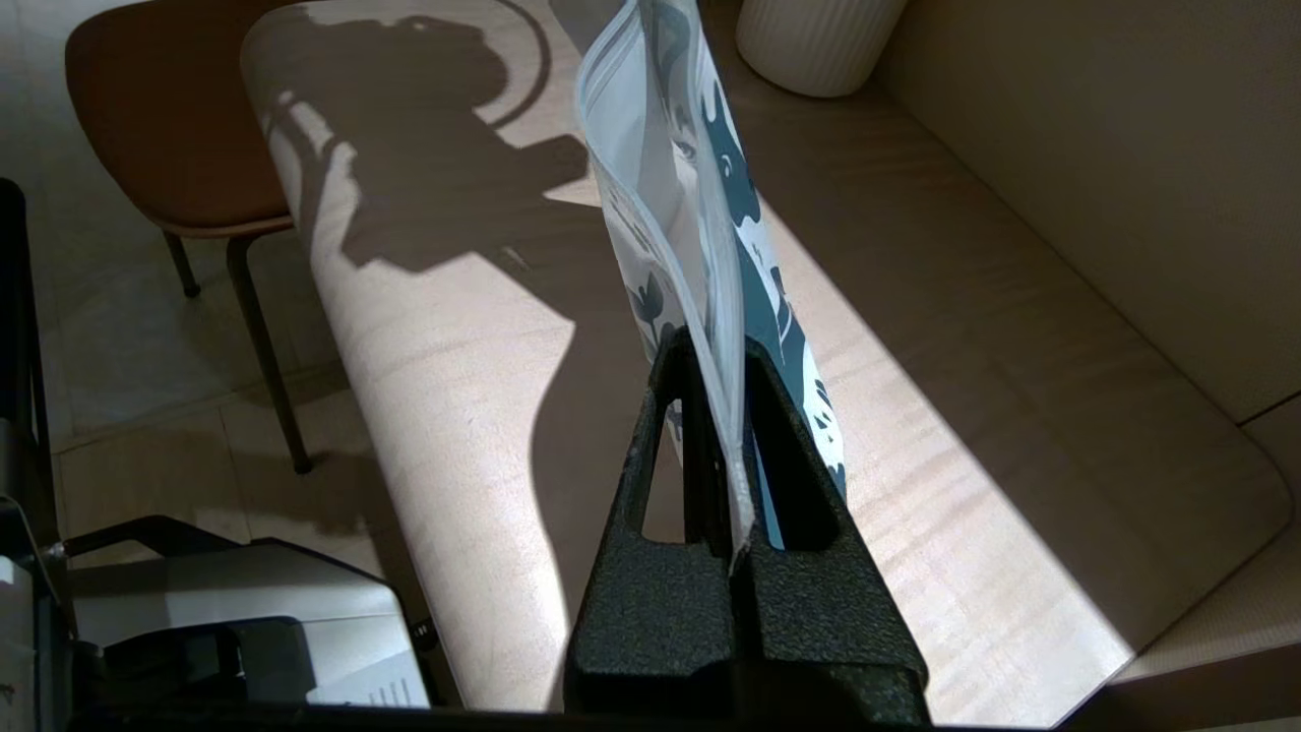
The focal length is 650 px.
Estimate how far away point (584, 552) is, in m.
0.220
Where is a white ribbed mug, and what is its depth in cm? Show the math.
Location: (810, 42)
Opposite edges: (739, 48), (882, 48)
Span in pixels = 882 - 739 = 143 px
True span: about 8.6 cm
Depth = focal length * true span / span in pixels = 650 * 8.6 / 143 = 39.1 cm
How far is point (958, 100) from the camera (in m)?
0.390
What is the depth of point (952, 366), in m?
0.301
